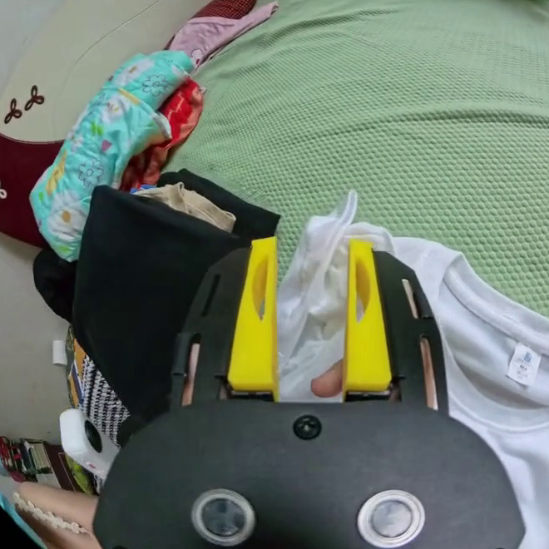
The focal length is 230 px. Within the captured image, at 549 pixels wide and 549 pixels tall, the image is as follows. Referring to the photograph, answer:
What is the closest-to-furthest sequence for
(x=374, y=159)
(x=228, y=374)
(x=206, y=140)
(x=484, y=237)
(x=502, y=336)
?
(x=228, y=374), (x=502, y=336), (x=484, y=237), (x=374, y=159), (x=206, y=140)

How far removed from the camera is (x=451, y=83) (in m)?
0.157

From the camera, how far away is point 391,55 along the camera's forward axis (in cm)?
20.3

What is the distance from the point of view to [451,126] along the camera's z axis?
0.161 meters

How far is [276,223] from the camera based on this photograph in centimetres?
24.8

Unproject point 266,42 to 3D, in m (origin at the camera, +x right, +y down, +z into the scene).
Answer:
(-0.047, -0.528, 0.369)

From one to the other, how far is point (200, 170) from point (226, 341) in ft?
1.333

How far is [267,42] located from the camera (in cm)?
36.7

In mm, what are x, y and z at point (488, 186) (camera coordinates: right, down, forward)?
(193, -77, 140)

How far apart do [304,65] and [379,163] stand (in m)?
0.266

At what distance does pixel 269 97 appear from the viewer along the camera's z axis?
1.067 ft

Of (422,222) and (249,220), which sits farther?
(249,220)

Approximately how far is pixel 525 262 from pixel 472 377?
4.31 inches

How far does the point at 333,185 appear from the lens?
0.760ft

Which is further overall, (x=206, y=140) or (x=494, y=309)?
(x=206, y=140)

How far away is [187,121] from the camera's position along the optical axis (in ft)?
1.582

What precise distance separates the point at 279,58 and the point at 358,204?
0.383 meters

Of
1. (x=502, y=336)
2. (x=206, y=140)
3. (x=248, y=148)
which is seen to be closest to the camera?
(x=502, y=336)

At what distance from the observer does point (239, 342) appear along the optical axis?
76mm

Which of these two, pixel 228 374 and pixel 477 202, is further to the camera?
pixel 477 202

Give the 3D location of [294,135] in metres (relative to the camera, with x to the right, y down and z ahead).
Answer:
(0.022, -0.184, 0.273)

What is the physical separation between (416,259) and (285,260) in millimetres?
135

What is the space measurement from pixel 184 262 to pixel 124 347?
16.5cm
